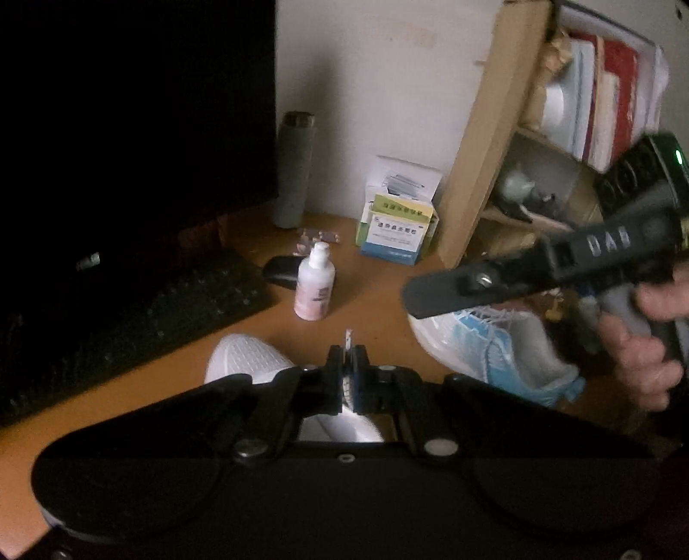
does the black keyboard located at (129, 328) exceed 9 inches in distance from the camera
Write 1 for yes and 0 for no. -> 1
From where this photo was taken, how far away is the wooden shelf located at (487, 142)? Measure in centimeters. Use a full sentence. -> Measured from the camera, the wooden shelf located at (487, 142) is 46.2 centimeters away.
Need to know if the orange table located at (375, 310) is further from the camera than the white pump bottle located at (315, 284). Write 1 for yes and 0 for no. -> 1
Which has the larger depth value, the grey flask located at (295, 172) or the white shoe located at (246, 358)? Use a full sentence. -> Looking at the grey flask located at (295, 172) and the white shoe located at (246, 358), the one further back is the grey flask.
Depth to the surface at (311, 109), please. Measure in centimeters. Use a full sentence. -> In this image, the depth of the surface at (311, 109) is roughly 53.6 centimeters.
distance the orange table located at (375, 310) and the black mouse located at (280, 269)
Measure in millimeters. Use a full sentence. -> The real-world distance between the orange table located at (375, 310) and the black mouse located at (280, 269) is approximately 148 millimeters.
